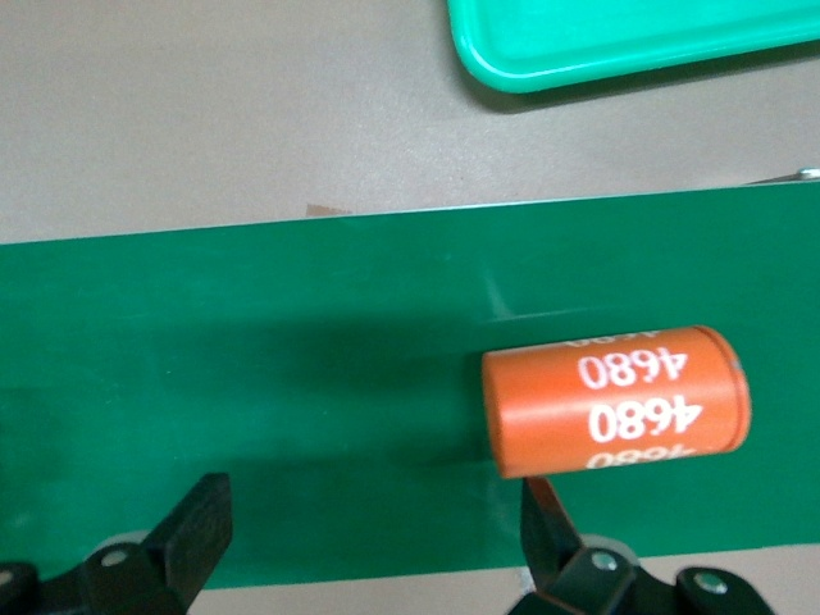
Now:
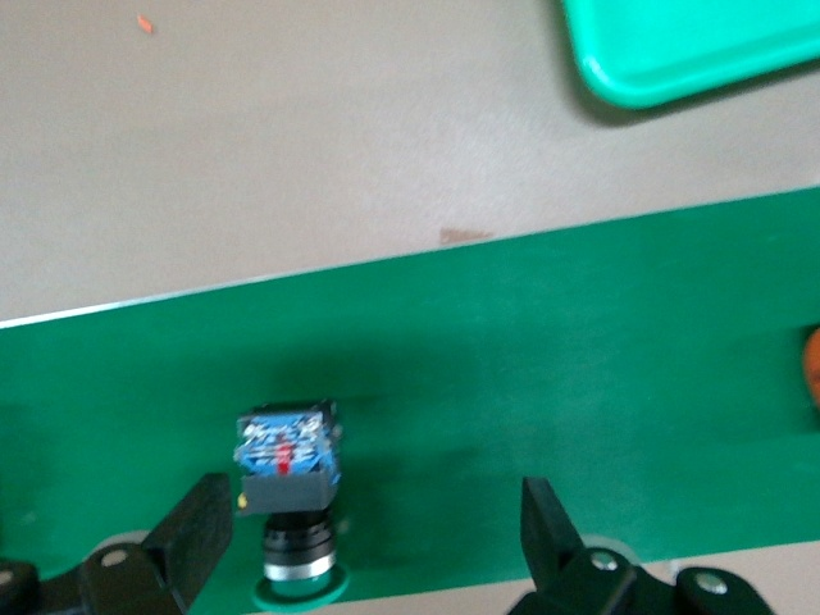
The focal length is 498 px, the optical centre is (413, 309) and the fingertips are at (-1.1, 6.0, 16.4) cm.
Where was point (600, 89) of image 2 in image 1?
[479, 70]
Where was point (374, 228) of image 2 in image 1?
[236, 197]
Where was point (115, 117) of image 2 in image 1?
out of view
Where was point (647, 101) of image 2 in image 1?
[531, 87]
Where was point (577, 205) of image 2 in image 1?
[454, 191]
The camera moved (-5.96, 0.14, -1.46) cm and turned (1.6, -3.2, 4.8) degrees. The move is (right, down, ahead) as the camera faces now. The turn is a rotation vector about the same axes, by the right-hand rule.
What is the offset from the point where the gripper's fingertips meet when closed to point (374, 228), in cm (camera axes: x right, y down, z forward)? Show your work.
Match in image 1: (236, 197)
Lens distortion: small
Without the rotation = (236, 197) rotated by (-1.6, 3.2, -4.8) degrees = (260, 227)
Disparity in x = 260 − 374 = -114 px
Pixels from centre = 260 − 413 = -153 px
Depth = (focal length × move right − pixels from centre × move ahead) ÷ disparity = (498 × (-5.96) − (-153) × (-1.46)) ÷ (-114) = (-2968.08 − 223.38) ÷ (-114) = -3191.46 ÷ (-114) = 28.0 cm
Right of the camera = (x − centre x) × depth ÷ focal length = (374 − 413) × 28.0 ÷ 498 = -2.2 cm
Down from the camera = (y − centre y) × depth ÷ focal length = (228 − 309) × 28.0 ÷ 498 = -4.6 cm
Offset = (right, down, depth) − fingertips = (-2.2, -4.6, 28.0) − (-1.1, 6.0, 16.4) = (-1.1, -10.6, 11.6) cm
Between the fingers? no
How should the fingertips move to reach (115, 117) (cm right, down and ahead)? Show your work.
Match in image 1: out of view, so can't triangulate
Depth by eye ≈ 27.7 cm
Right of the camera ≈ -16.8 cm
Down from the camera ≈ -10.9 cm
Offset = (right, down, depth) − fingertips = (-16.8, -10.9, 27.7) − (-1.1, 6.0, 16.4) = (-15.7, -16.9, 11.3) cm
Between the fingers? no
